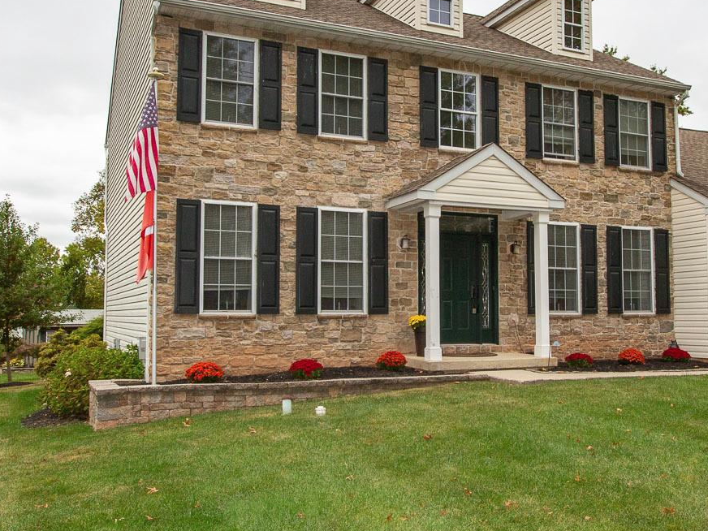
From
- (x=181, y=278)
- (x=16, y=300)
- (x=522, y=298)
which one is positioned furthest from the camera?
(x=16, y=300)

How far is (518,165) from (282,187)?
13.6 ft

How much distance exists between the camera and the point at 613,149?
15.4 meters

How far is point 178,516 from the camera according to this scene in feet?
20.1

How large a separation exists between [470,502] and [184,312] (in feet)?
23.6

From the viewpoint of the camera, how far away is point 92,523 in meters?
6.19

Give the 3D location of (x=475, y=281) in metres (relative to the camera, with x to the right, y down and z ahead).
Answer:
(2.30, 0.27, 14.25)

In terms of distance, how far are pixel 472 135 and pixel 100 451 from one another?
859 centimetres

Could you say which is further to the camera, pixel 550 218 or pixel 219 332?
pixel 550 218

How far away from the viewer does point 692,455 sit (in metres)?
6.72

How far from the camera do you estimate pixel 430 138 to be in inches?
549

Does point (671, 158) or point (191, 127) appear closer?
point (191, 127)

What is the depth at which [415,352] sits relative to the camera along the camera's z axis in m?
13.5

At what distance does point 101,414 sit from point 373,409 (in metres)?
3.62

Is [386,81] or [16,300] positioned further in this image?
[16,300]

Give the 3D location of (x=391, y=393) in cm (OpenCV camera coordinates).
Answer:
(58, 178, 1104)

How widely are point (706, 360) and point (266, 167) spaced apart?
30.5 ft

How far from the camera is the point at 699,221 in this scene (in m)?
15.0

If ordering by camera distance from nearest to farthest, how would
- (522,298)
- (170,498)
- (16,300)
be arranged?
1. (170,498)
2. (522,298)
3. (16,300)

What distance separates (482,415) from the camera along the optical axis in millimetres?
8790

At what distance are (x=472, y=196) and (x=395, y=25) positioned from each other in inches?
153

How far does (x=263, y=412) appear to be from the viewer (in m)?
10.5

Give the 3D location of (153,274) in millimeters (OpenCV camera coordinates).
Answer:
(-2896, 90, 11788)
